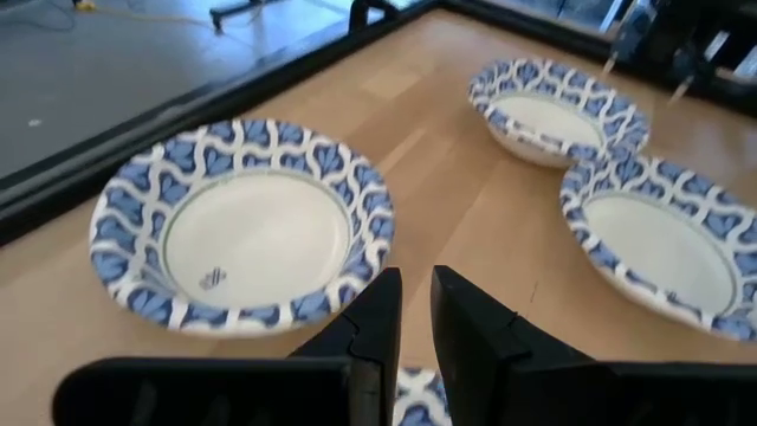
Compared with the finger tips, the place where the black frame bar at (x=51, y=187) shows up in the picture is higher.
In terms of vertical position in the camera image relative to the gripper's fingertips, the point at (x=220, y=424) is further down.
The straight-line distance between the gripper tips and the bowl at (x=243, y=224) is 8.2in.
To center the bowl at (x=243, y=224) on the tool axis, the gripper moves 4.5in left and 1.8in down.
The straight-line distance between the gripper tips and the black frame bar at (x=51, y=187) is 11.2in.
